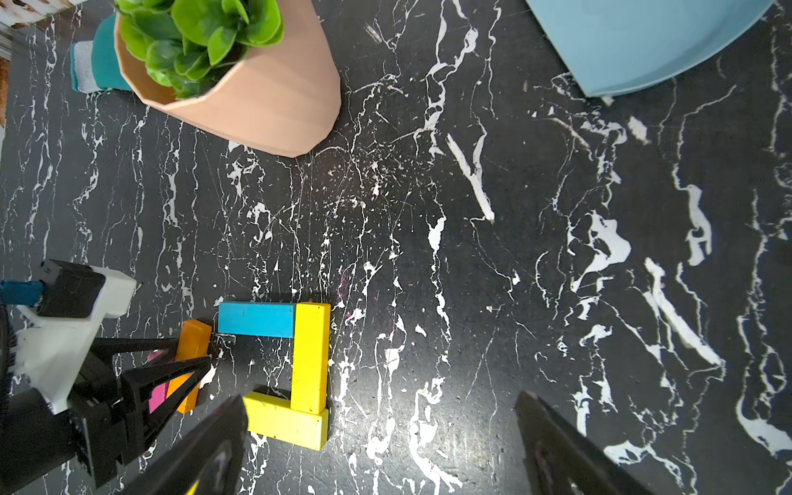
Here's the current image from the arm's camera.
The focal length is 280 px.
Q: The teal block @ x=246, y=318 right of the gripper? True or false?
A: False
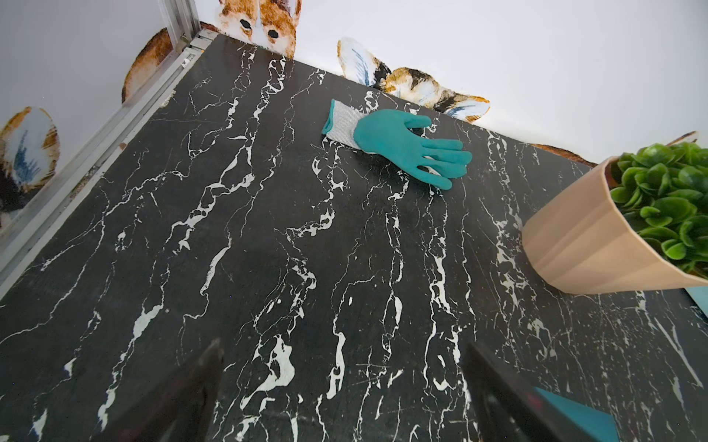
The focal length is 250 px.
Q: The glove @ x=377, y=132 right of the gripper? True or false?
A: True
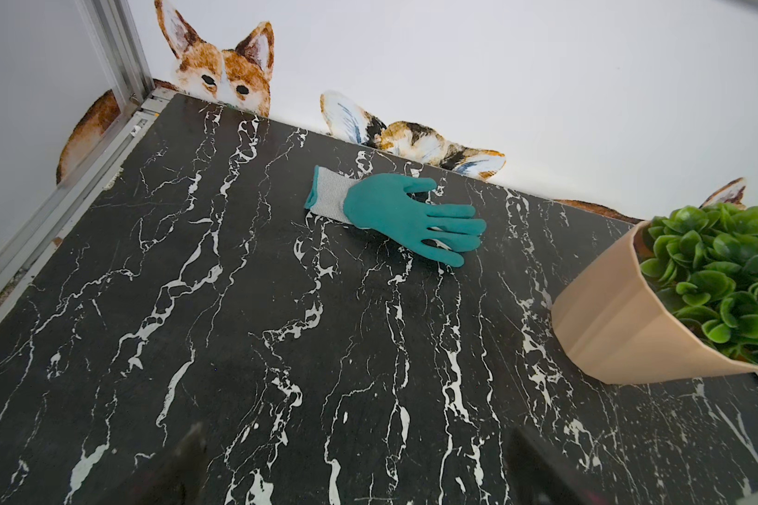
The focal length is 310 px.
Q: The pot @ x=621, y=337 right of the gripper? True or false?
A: True
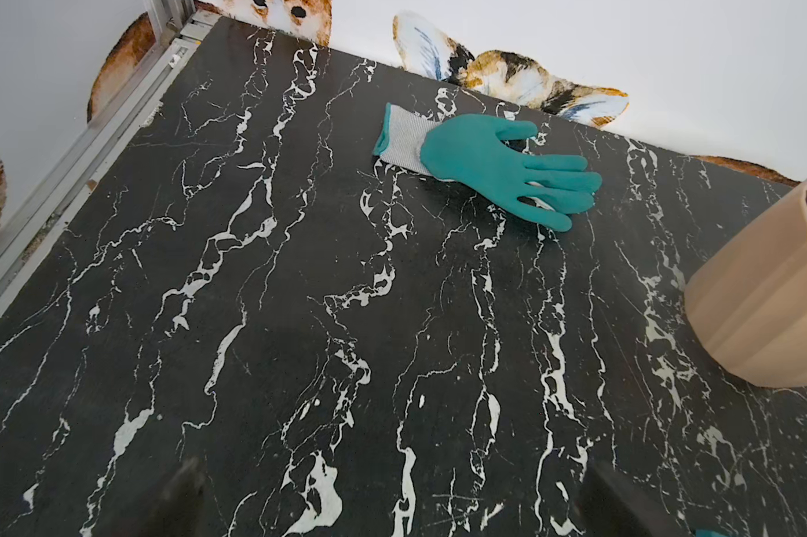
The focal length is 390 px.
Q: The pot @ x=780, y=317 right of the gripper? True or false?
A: True
